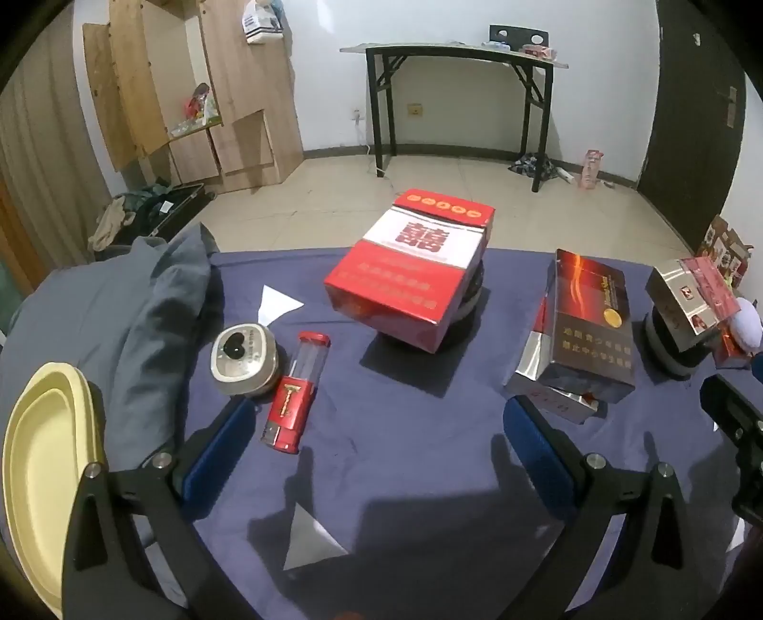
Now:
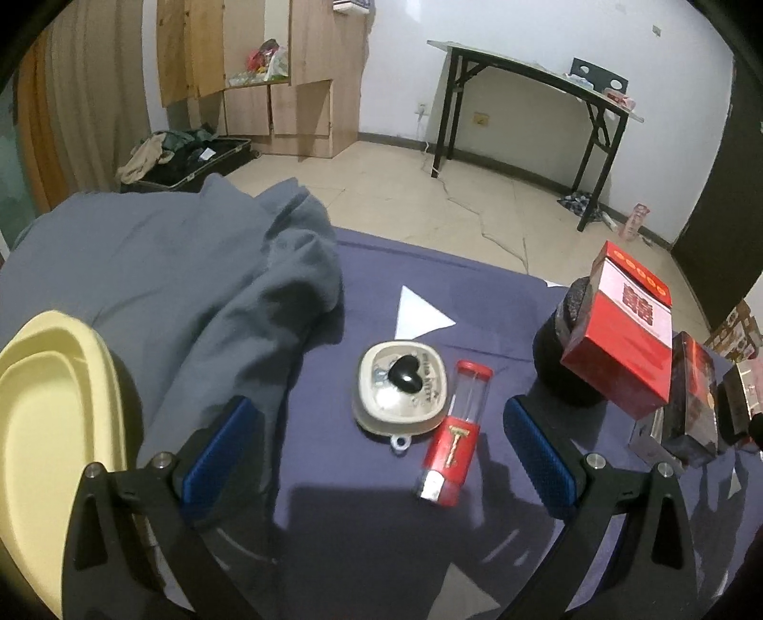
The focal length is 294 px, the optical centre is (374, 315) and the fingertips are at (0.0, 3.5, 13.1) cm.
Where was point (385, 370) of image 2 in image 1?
[222, 347]
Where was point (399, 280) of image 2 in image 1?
[264, 281]
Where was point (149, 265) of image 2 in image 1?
[104, 314]
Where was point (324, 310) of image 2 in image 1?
[194, 316]
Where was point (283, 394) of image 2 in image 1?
[181, 379]
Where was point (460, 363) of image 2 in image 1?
[300, 333]
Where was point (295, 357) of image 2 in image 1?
[190, 354]
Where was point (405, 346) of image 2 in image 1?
[240, 327]
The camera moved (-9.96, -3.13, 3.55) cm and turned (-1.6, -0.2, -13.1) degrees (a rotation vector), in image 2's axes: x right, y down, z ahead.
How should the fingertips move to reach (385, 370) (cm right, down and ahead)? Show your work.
Same point in image 1: (222, 347)
Lens distortion: too large to triangulate
Depth by eye ≈ 13.1 cm
Right of the camera = (x − centre x) × depth ÷ focal length = (385 − 374) × 13.1 ÷ 294 = 0.5 cm
Down from the camera = (y − centre y) × depth ÷ focal length = (370 − 315) × 13.1 ÷ 294 = 2.5 cm
Offset = (right, down, depth) − fingertips = (0.5, 2.5, 13.1) − (0.0, 3.5, 13.1) = (0.5, -1.0, 0.0) cm
Would the fingertips close on that exact spot? yes
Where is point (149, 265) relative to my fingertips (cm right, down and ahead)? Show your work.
Same point in image 1: (104, 314)
Lens distortion: too large to triangulate
Depth by eye ≈ 19.3 cm
Right of the camera ≈ -19.2 cm
Down from the camera ≈ -4.3 cm
Offset = (right, down, depth) − fingertips = (-19.2, -4.3, 19.3) − (0.0, 3.5, 13.1) = (-19.2, -7.8, 6.2) cm
Would the fingertips close on that exact spot? no
